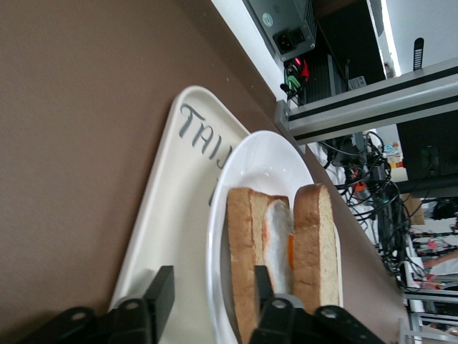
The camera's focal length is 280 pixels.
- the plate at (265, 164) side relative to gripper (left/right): right
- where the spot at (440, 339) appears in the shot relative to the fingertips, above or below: below
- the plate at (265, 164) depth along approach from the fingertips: 9.3 cm
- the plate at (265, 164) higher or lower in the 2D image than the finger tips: higher
